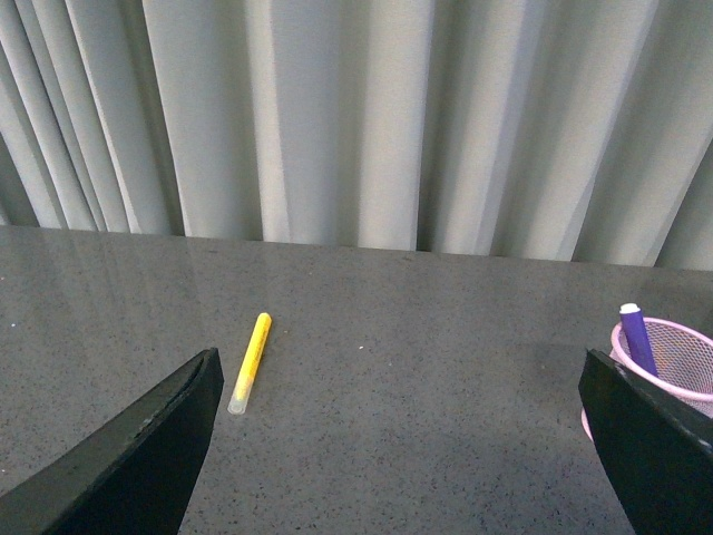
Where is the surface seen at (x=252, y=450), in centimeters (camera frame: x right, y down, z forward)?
(-8.6, 14.7, 36.7)

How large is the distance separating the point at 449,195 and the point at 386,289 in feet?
0.57

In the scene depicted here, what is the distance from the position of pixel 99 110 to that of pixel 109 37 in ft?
0.29

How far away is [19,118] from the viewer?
0.59 metres

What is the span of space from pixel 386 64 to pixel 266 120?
16.7 centimetres

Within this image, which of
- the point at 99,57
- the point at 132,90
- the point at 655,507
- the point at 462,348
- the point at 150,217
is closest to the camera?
the point at 655,507

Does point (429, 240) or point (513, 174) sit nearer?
point (513, 174)

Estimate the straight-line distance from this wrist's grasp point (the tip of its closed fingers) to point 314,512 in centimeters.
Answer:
27.4

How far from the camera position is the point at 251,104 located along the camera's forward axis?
0.59 m

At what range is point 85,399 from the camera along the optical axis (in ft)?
1.33

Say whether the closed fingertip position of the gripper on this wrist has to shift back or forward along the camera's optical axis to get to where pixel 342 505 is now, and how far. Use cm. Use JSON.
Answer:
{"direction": "forward", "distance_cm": 22.8}

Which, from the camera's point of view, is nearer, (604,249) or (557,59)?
(557,59)

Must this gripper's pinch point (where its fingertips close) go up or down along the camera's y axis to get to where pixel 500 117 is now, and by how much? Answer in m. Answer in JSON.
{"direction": "up", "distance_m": 0.218}

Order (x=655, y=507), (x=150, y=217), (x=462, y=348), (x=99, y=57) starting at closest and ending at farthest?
(x=655, y=507)
(x=462, y=348)
(x=99, y=57)
(x=150, y=217)

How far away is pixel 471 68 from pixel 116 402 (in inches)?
21.19

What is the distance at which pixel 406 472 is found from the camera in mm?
356

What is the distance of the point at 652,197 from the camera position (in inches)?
24.54

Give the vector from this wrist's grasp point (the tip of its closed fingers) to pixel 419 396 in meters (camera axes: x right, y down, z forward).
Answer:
(0.051, 0.096, 0.324)

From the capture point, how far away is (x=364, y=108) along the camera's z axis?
0.58 m

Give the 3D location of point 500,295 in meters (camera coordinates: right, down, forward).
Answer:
(0.189, 0.029, 0.583)

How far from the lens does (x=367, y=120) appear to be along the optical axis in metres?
0.59

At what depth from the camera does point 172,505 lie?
0.08 metres

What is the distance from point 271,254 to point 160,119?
237mm

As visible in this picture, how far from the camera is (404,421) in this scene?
15.71 inches

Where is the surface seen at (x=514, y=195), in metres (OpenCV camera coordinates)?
(0.236, -0.117, 0.665)

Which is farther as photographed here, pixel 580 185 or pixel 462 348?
pixel 580 185

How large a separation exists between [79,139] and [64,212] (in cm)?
13.8
